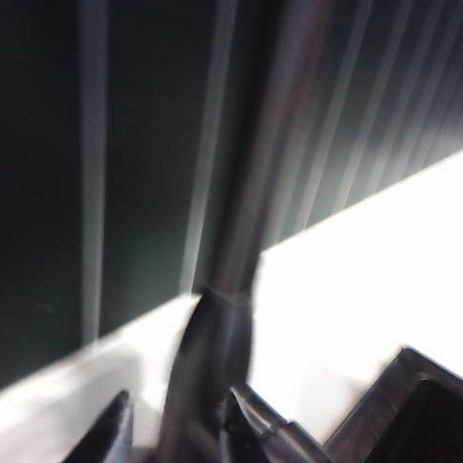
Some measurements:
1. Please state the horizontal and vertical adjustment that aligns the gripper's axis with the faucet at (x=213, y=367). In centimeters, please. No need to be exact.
right 1 centimeter and down 6 centimeters
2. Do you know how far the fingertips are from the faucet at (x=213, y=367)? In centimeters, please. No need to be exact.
about 9 centimeters
